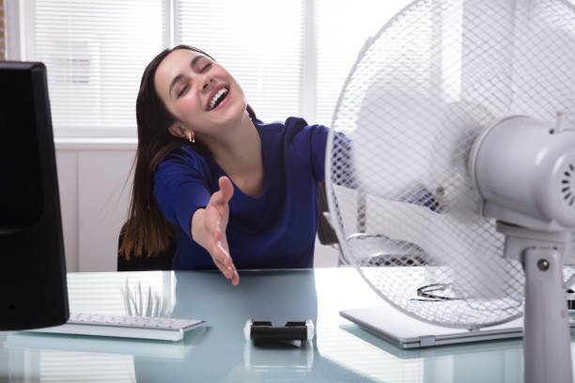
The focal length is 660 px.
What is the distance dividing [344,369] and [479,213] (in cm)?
27

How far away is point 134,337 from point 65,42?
2952mm

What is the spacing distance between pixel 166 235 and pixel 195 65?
51 centimetres

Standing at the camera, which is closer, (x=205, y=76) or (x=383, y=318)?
(x=383, y=318)

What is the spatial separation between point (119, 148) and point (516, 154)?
9.77 feet

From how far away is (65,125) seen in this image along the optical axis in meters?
3.60

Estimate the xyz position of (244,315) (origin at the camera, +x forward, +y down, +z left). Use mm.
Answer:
(1123, 211, 72)

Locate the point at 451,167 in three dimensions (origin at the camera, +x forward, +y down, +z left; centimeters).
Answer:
(77, -3, -19)

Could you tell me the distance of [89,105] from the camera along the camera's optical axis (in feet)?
11.9

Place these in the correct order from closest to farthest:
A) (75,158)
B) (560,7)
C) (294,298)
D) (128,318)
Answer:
(560,7), (128,318), (294,298), (75,158)

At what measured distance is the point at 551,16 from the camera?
79 centimetres

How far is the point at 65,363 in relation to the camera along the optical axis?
0.88 meters

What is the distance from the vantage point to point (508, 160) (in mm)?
690

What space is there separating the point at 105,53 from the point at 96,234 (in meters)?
0.99

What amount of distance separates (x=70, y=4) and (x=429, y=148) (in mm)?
3211

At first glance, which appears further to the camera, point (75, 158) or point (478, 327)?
point (75, 158)

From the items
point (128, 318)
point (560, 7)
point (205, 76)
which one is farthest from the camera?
point (205, 76)

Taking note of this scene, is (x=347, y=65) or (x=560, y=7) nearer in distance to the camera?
(x=560, y=7)

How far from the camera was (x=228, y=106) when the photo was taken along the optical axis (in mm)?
1940

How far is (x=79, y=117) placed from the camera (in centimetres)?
361

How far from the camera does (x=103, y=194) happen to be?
3.43 meters

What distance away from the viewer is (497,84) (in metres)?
0.78

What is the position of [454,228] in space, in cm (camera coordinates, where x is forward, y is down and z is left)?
(79, 4, -20)
